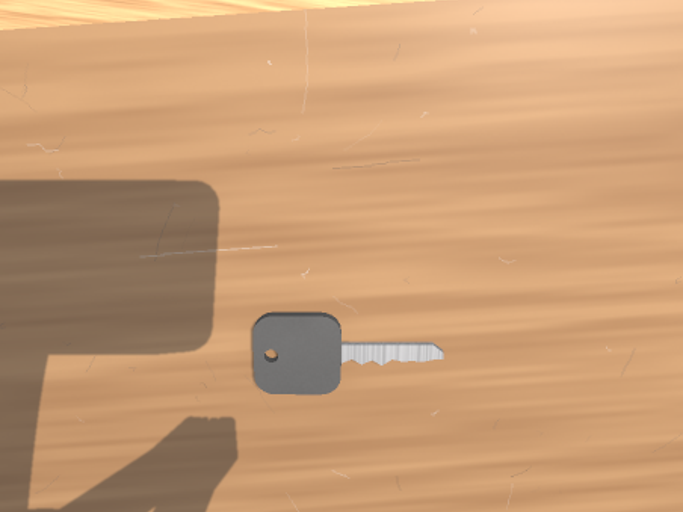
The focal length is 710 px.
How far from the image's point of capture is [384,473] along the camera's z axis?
0.216 meters

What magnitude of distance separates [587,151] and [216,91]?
0.096m

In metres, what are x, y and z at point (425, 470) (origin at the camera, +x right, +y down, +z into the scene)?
(0.026, 0.066, 0.215)

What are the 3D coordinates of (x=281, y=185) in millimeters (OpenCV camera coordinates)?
(-16, -19, 186)

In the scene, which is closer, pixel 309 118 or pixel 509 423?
pixel 309 118

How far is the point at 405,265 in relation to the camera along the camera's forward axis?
0.193 metres

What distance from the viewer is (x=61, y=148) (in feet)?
0.600

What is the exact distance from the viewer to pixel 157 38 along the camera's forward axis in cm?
17.4

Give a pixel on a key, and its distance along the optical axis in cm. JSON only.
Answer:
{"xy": [318, 352], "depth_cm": 19.9}

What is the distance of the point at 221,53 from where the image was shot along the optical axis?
6.88 inches

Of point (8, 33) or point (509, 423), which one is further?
point (509, 423)

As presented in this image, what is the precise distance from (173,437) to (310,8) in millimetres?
128

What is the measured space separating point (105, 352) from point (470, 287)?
105 millimetres

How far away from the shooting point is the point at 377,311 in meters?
0.198

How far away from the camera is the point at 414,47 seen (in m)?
0.174

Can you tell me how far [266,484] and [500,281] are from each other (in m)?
0.095

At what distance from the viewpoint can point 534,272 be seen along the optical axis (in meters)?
0.194
